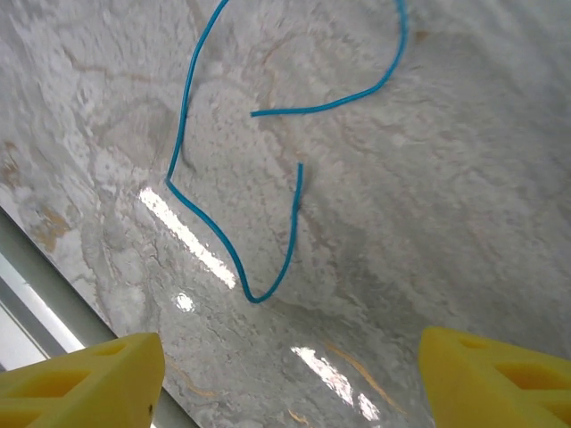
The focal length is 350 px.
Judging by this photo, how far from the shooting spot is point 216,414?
0.14 metres

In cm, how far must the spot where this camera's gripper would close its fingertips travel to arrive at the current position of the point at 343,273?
4.4

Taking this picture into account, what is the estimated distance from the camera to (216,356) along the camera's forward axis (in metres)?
0.14

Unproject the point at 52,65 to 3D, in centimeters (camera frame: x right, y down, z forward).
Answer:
(-10.4, -6.6, 15.3)

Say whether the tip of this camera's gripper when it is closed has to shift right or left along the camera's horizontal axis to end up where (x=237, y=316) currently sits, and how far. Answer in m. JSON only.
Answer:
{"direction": "left", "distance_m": 0.020}

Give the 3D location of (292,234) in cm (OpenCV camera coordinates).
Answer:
(0.2, 0.8, 13.3)

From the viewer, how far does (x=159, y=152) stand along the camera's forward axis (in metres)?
0.14

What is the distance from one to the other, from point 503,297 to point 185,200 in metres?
0.12

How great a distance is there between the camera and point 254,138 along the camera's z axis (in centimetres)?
13.6

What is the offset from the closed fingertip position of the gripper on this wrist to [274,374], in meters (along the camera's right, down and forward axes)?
(-0.006, 0.027, 0.042)

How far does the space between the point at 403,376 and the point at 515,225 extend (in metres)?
0.07

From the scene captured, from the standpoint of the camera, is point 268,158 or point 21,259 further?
point 21,259

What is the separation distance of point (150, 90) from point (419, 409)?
0.16 metres

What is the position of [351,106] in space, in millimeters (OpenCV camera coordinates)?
(24, -40, 130)

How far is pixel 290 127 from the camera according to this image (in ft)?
0.44

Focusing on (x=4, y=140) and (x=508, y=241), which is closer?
(x=508, y=241)

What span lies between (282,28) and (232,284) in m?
0.10

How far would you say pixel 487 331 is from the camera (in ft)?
0.40

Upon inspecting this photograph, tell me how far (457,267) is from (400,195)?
3.2 centimetres

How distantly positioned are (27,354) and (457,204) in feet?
0.63

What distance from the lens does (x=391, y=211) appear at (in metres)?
0.13

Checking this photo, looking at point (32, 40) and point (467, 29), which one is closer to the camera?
point (467, 29)

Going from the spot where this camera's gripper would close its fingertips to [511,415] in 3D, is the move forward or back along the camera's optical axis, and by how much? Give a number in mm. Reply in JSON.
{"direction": "back", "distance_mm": 36}

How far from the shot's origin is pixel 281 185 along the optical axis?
0.13 m

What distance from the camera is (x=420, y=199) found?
0.12 meters
